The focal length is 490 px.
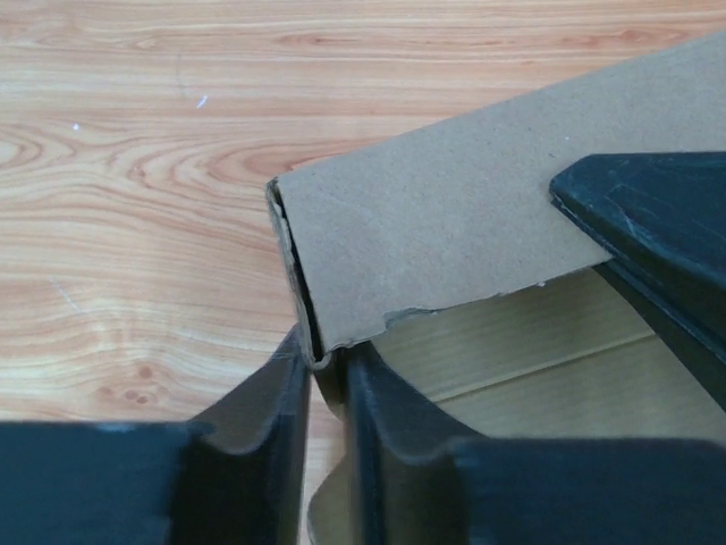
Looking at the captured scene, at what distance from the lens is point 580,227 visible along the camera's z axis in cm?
11.2

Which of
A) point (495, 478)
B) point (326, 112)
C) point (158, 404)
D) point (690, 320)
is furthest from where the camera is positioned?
point (326, 112)

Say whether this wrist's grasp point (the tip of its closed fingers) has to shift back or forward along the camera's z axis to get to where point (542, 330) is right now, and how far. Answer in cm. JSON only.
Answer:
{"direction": "forward", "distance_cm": 5.2}

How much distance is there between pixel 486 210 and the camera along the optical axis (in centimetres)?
11.7

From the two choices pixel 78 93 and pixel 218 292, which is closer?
pixel 218 292

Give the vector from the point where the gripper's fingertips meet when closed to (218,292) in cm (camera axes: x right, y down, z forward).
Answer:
(-5.2, -1.0, 6.0)

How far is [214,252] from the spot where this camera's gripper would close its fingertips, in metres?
0.089

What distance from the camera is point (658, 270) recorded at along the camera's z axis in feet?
0.327

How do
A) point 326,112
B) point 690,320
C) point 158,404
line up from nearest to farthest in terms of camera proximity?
point 690,320, point 158,404, point 326,112

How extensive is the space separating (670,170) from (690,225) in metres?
0.014

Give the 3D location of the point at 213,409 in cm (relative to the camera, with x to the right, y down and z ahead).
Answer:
(-2.6, 2.4, 8.3)

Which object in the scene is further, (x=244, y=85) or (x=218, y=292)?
(x=244, y=85)

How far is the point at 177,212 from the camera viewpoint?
21.9cm

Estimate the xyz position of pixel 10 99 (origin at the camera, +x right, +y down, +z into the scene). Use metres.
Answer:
(-0.179, -0.088, 0.237)

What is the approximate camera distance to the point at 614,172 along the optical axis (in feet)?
0.359

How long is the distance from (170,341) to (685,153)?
187mm

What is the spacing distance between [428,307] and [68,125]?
21.6cm

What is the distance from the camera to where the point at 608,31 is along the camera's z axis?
23.3 centimetres

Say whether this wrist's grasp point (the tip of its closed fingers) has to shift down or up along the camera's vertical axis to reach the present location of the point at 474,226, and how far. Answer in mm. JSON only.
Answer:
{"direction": "up", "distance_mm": 30}

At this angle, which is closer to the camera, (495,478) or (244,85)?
(495,478)

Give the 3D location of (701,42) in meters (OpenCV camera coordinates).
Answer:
(0.083, -0.057, 0.126)

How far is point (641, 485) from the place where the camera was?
32 millimetres

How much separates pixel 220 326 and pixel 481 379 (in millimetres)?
109

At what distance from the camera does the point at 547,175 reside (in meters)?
0.119

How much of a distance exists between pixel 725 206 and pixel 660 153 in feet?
0.058

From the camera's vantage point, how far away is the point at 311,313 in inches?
4.55

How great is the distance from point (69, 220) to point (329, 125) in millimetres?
129
